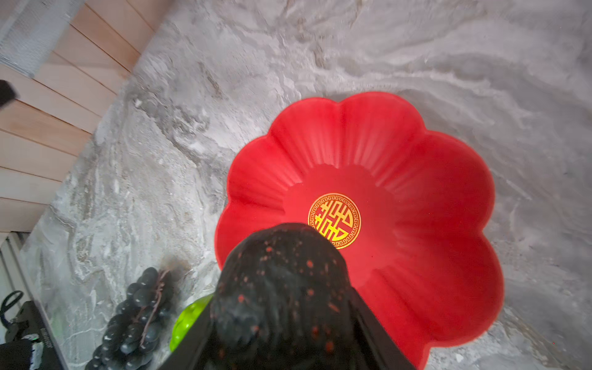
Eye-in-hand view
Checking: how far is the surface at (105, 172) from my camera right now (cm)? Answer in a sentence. Measured from the camera, the surface at (105, 172) is 43 cm away.
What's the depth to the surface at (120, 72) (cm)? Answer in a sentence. The depth of the surface at (120, 72) is 55 cm.
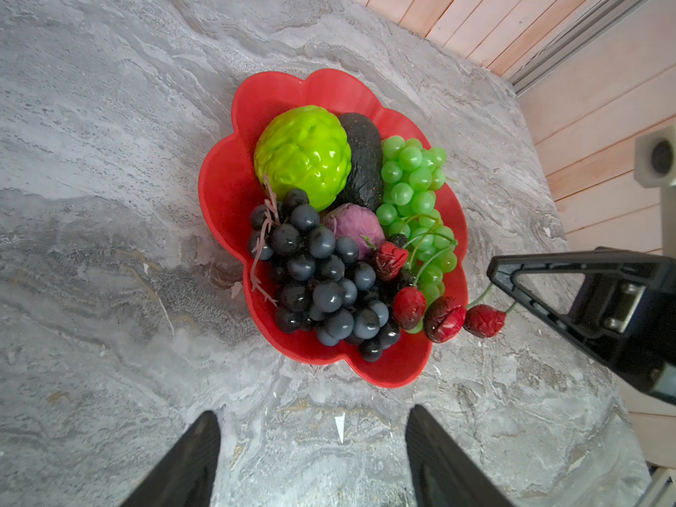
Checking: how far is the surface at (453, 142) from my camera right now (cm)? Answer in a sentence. Measured from the camera, the surface at (453, 142) is 45 cm away.
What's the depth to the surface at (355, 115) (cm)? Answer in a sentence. The depth of the surface at (355, 115) is 25 cm.
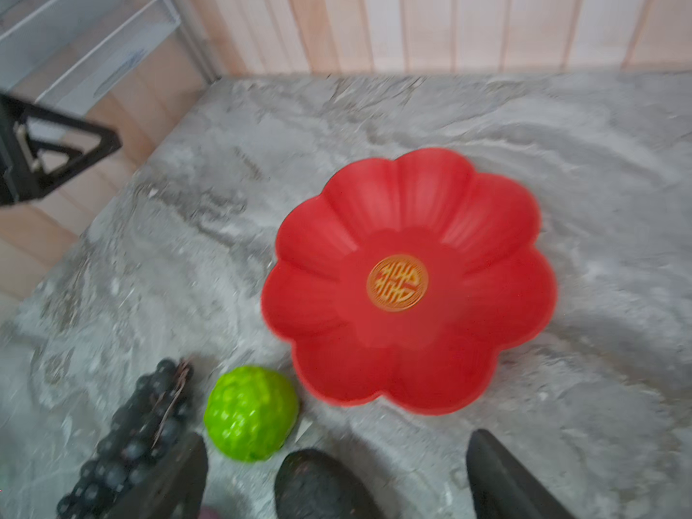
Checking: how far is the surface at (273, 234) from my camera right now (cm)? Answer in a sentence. Measured from the camera, the surface at (273, 234) is 42 cm away.
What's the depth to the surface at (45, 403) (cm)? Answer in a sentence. The depth of the surface at (45, 403) is 39 cm.
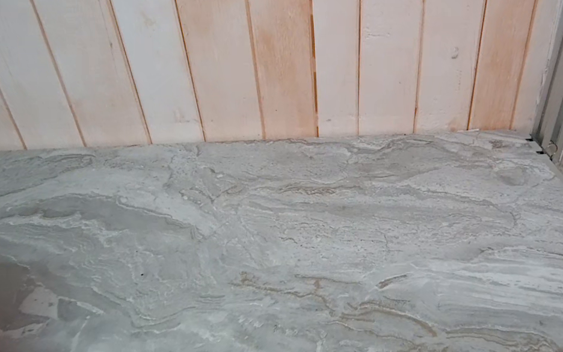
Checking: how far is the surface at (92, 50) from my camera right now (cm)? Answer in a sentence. Measured from the camera, the surface at (92, 50) is 49 cm away.
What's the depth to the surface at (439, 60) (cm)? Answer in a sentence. The depth of the surface at (439, 60) is 45 cm.
